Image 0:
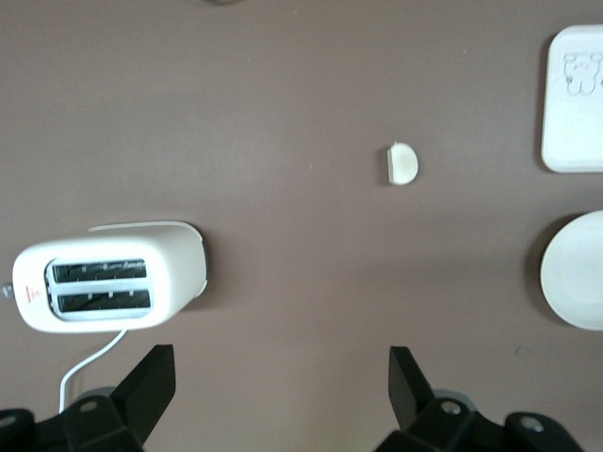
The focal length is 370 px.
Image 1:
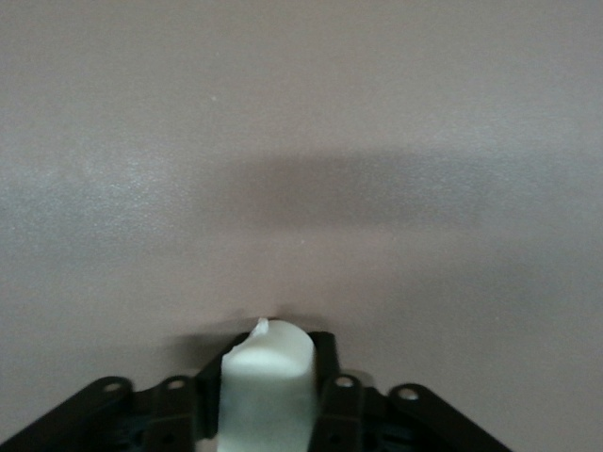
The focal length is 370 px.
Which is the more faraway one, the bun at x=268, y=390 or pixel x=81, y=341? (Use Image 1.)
pixel x=81, y=341
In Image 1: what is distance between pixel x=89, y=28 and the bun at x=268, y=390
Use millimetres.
147
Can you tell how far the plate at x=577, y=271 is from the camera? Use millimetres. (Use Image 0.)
611
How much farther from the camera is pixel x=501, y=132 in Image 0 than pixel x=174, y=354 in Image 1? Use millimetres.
442
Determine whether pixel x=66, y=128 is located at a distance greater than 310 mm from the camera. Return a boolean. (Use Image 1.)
false
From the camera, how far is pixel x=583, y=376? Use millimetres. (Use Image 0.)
641
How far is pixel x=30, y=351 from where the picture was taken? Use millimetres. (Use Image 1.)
146
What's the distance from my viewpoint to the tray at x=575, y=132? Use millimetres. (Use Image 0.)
584
